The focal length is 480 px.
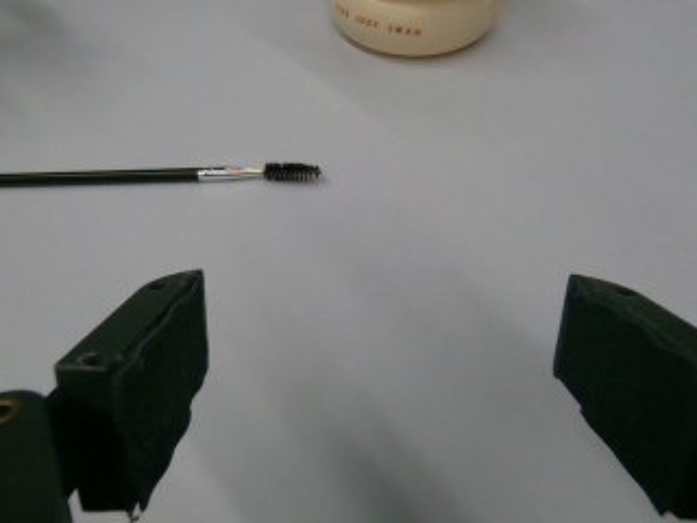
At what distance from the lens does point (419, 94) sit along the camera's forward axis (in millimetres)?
248

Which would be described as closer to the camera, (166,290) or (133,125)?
(166,290)

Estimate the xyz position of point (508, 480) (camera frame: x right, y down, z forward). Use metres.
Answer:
(0.047, 0.065, 0.140)

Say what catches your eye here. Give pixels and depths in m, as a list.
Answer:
- brush [136, 173]: 0.217 m
- holder [414, 25]: 0.247 m

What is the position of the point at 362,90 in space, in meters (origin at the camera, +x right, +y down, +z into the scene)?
(0.007, -0.091, 0.252)

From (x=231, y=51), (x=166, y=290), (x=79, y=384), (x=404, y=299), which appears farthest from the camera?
(x=231, y=51)

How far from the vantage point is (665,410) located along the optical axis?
0.234 ft

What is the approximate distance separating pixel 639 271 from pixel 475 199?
6.7cm

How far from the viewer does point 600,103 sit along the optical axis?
9.46 inches

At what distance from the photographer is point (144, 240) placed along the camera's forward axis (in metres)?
0.198

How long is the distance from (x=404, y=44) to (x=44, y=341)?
0.728 ft

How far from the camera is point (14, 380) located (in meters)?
0.163

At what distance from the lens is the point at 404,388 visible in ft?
0.516

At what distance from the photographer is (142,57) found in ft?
0.917

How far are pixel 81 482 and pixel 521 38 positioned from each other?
0.984 ft

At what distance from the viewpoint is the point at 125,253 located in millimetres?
194

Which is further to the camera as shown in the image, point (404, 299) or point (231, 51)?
point (231, 51)

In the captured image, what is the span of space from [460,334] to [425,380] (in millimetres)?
22
